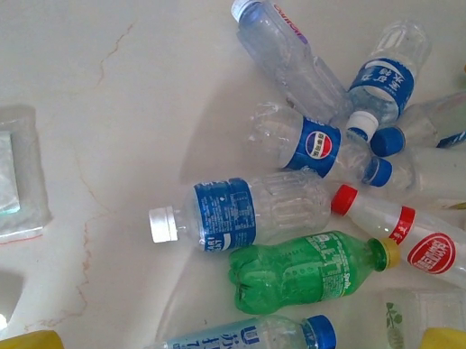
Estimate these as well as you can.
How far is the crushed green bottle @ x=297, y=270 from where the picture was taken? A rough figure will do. approx. 30 cm
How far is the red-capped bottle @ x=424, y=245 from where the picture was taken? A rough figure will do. approx. 33 cm
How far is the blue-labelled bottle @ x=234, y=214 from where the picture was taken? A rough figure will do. approx. 30 cm
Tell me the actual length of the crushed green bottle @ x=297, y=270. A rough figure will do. approx. 14 cm
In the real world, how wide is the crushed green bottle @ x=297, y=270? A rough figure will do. approx. 6 cm
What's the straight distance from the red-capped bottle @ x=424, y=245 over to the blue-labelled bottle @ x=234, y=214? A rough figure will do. approx. 19 cm
